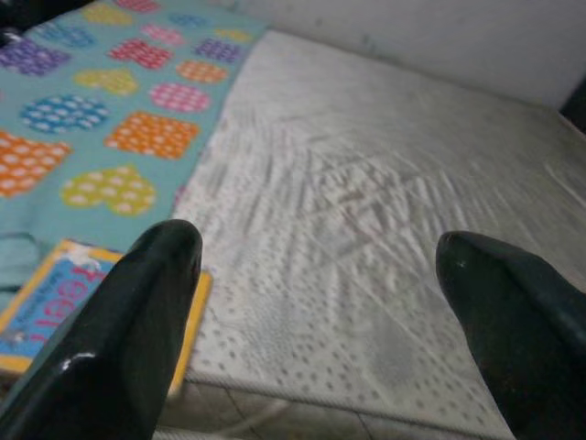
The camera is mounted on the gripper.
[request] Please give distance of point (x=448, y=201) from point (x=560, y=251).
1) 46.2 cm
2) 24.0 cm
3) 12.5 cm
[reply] 2
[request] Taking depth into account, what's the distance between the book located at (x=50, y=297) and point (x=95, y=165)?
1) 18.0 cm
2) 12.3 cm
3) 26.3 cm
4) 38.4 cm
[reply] 3
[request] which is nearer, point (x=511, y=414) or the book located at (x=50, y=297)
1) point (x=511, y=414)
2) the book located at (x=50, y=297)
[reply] 1
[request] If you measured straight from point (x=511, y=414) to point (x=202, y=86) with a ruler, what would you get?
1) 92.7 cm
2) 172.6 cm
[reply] 1
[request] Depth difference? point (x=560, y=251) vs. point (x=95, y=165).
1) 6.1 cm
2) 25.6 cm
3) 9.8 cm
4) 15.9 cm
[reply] 4
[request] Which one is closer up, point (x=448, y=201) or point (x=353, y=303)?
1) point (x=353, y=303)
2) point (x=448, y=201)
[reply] 1
